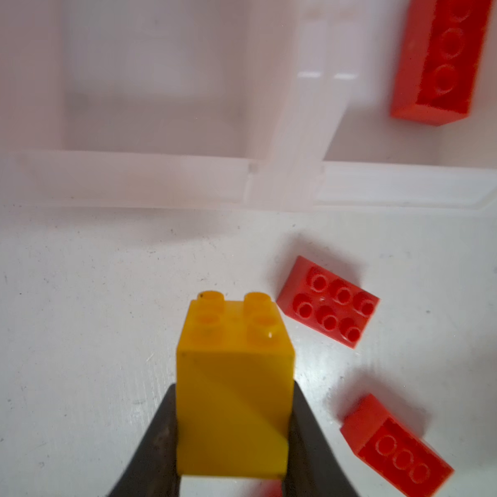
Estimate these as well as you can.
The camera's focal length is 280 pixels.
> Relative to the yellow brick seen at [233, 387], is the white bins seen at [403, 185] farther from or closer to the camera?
farther
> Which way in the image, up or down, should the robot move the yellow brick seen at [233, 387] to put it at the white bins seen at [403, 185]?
up
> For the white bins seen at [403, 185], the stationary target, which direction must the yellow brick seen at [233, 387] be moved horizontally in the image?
right
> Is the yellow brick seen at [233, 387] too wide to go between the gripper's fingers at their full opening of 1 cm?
yes
